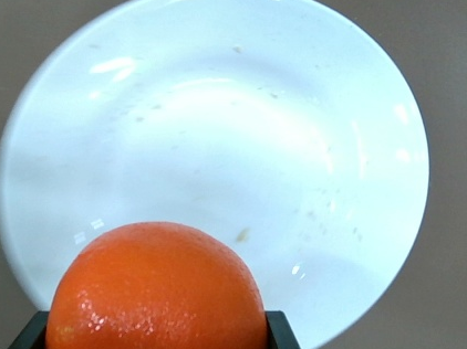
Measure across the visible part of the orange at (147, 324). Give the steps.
Real span ≈ 6.8 cm
Edges: (48, 324), (266, 324)
Span in the image = 266 − 48 = 218 px
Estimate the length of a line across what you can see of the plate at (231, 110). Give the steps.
Real span ≈ 22.6 cm
Edges: (6, 124), (426, 190)
Span in the image = √((426 − 6)² + (190 − 124)²) = 425 px
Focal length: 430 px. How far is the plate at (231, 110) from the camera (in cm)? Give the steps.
Depth = focal length × real span ÷ span in the image = 430 × 22.6 ÷ 425 = 22.9 cm
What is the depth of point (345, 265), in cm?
25.0
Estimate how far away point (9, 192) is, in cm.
22.7
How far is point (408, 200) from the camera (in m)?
0.237
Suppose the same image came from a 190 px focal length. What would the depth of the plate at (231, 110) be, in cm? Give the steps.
Depth = focal length × real span ÷ span in the image = 190 × 22.6 ÷ 425 = 10.1 cm
